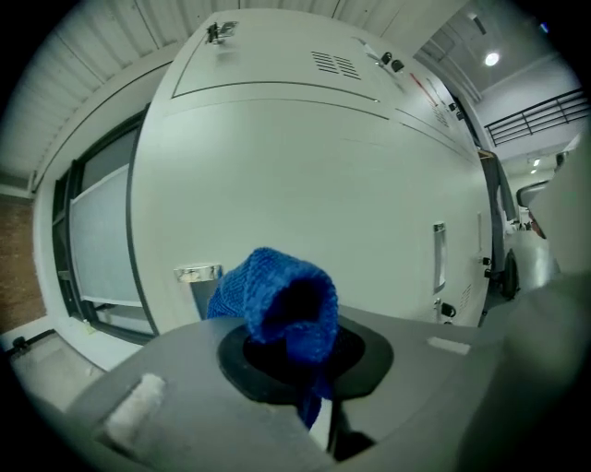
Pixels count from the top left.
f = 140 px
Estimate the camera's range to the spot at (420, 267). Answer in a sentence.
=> Relative to the camera, the spot at (420, 267) sits at a depth of 13.8 cm.
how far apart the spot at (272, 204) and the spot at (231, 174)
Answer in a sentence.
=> The 3D distance between the spot at (272, 204) and the spot at (231, 174) comes to 4.0 cm.
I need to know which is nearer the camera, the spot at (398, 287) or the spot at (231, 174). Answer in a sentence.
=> Of the spot at (398, 287) and the spot at (231, 174), the shallower in depth is the spot at (231, 174).
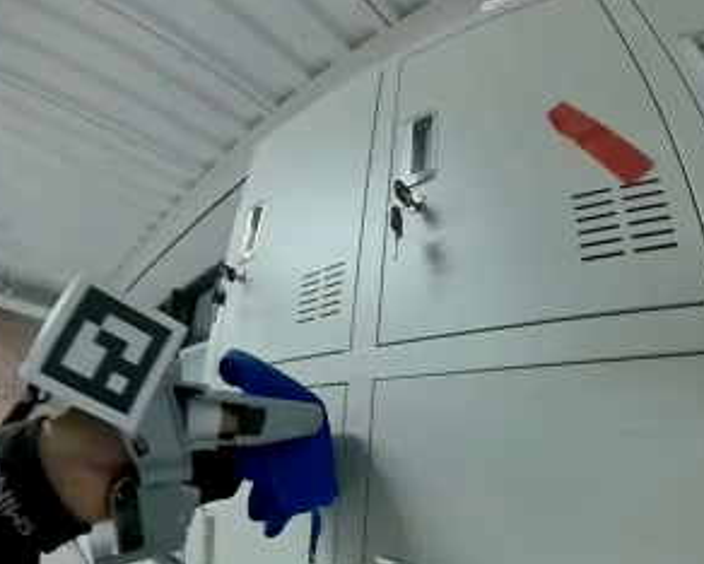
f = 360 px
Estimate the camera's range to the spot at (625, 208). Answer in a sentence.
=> Relative to the camera, the spot at (625, 208) sits at a depth of 22.2 cm.
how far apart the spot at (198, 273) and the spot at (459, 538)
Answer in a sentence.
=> The 3D distance between the spot at (198, 273) and the spot at (459, 538) comes to 300.8 cm.
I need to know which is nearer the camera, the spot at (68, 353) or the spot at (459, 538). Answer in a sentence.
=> Of the spot at (68, 353) and the spot at (459, 538), the shallower in depth is the spot at (68, 353).
